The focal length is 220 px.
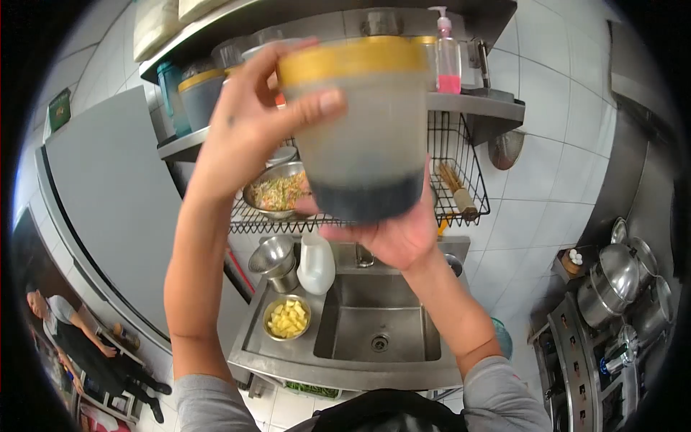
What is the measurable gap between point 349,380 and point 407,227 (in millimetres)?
613

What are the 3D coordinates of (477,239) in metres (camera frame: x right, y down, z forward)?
(0.580, 0.055, 0.889)

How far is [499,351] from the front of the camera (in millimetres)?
284

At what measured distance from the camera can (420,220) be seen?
25.7 centimetres

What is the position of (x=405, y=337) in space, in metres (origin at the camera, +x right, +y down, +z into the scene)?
(0.274, 0.539, 0.967)

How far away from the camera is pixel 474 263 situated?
3.191ft

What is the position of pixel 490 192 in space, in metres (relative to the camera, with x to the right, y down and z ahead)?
(0.556, -0.137, 0.738)

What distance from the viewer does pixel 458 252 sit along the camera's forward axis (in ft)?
2.897

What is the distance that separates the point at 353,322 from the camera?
1.096 meters

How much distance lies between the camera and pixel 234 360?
2.067 feet

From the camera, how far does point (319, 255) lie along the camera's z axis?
0.826 m

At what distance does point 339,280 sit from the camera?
106.9cm

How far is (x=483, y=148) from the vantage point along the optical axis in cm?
66.0
